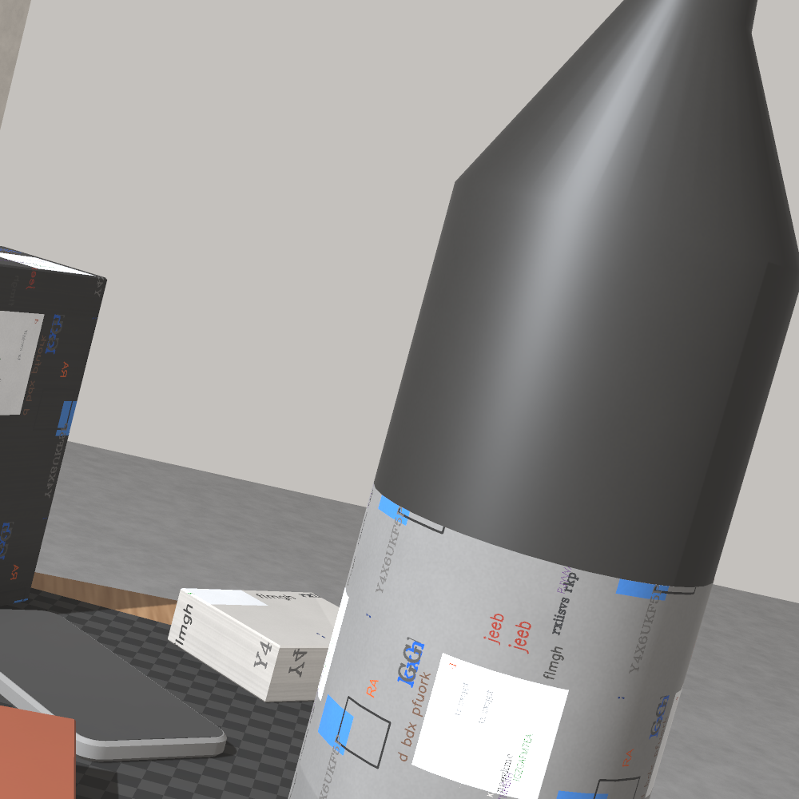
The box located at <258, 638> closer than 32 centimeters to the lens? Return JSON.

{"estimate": false}

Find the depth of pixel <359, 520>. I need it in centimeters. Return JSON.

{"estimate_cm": 498.8}

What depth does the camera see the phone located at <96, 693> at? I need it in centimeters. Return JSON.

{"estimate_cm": 63.6}

